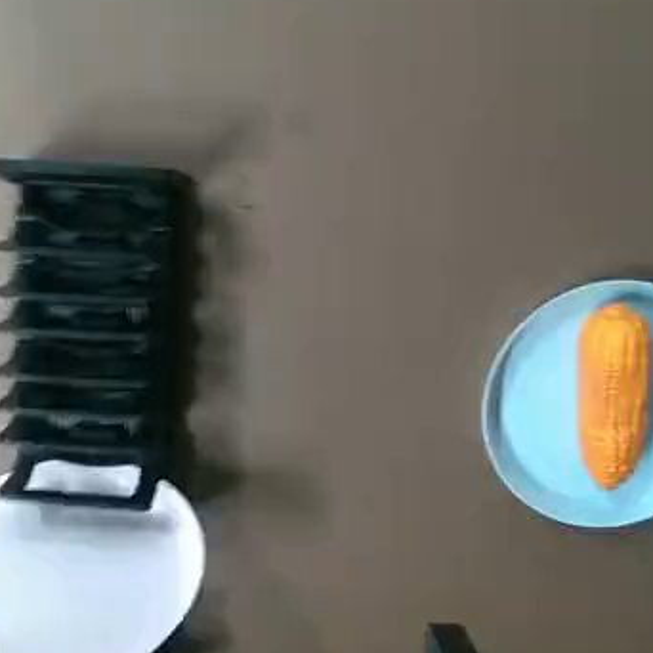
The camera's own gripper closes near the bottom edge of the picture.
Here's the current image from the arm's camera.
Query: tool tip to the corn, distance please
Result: Around 43.4 cm to the corn.
